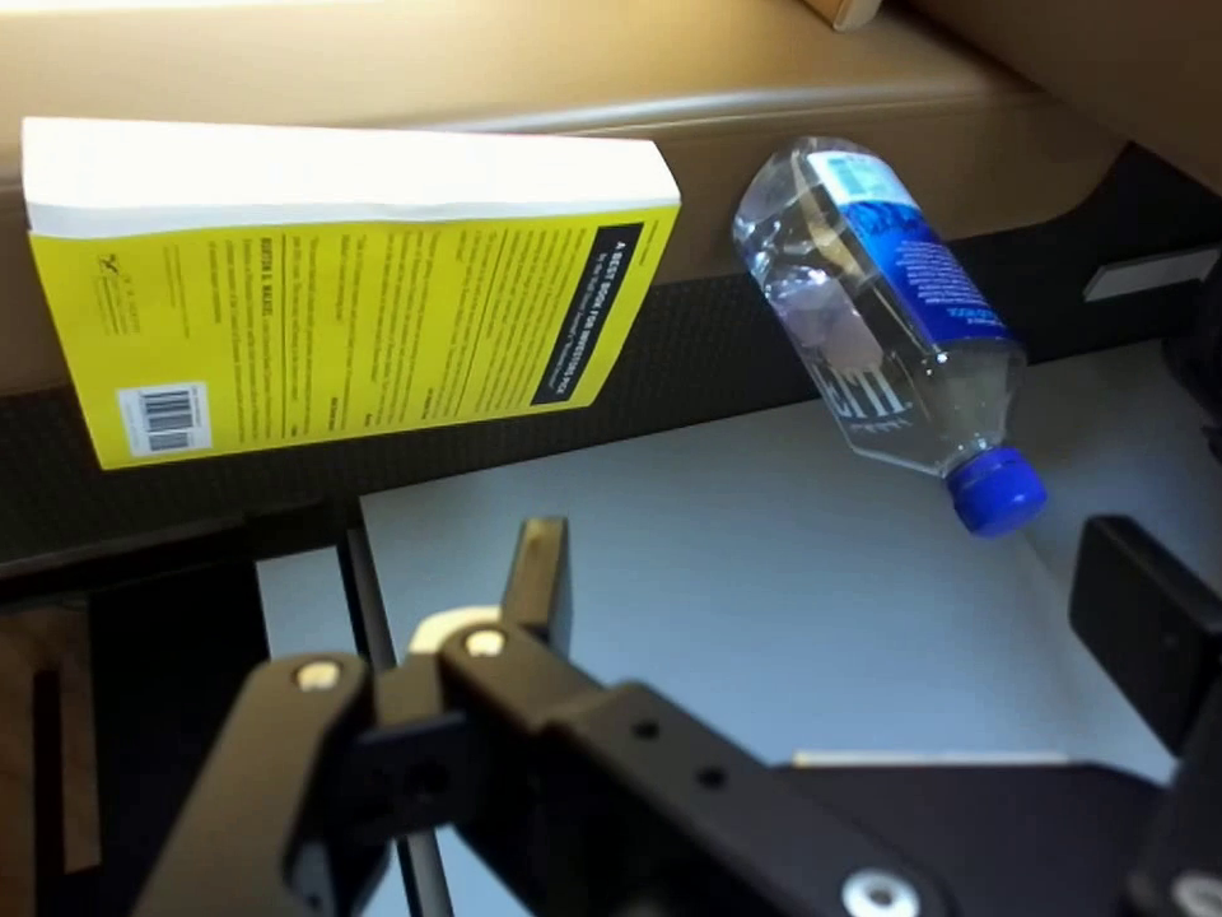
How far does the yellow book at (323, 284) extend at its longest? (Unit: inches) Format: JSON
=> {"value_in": 8.1}
